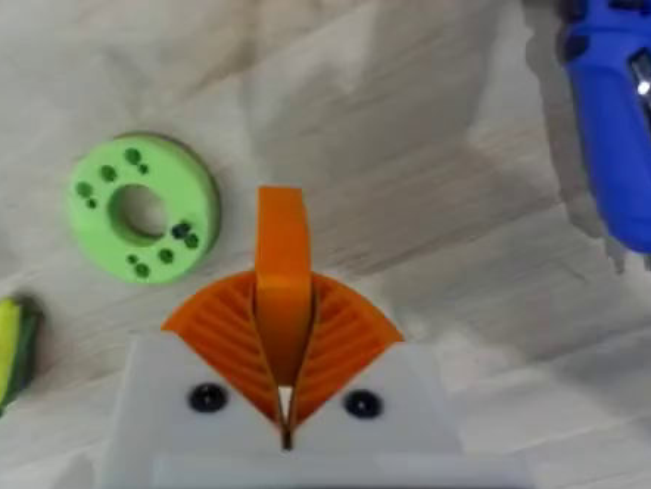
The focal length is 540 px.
From the image, the width of the bright green disc is estimated at 8.8 cm.
The picture puts the chunky blue powered screwdriver at a depth of 22.6 cm.
The real-world distance between the bright green disc @ (140, 161) and the chunky blue powered screwdriver @ (631, 37) is approximately 24.4 cm.
